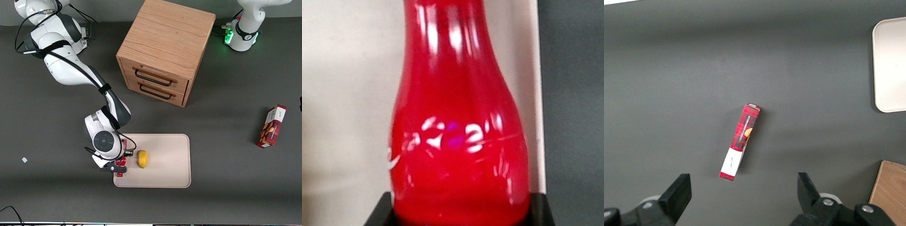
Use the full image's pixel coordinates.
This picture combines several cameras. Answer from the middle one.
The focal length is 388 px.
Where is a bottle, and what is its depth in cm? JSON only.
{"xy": [456, 140], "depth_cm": 12.4}
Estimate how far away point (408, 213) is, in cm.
13.1
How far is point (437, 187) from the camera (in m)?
0.125
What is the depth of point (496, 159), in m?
0.127
